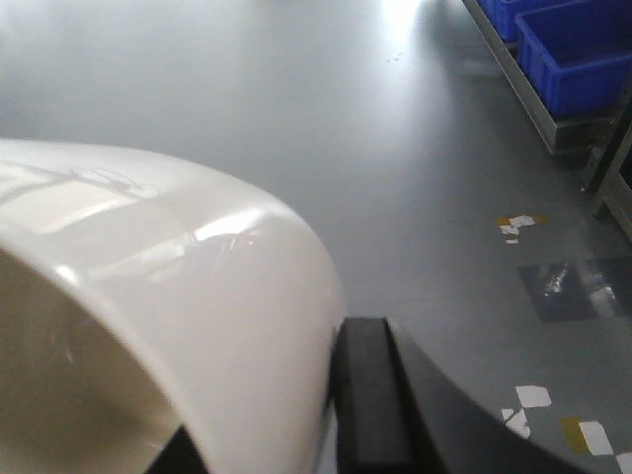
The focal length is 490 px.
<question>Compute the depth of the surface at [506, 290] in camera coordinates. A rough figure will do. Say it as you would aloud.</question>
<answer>one hundred twenty-five centimetres</answer>
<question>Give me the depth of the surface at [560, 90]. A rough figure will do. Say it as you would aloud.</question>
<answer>one hundred twenty-seven centimetres</answer>
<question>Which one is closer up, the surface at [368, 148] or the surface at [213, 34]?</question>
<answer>the surface at [368, 148]</answer>
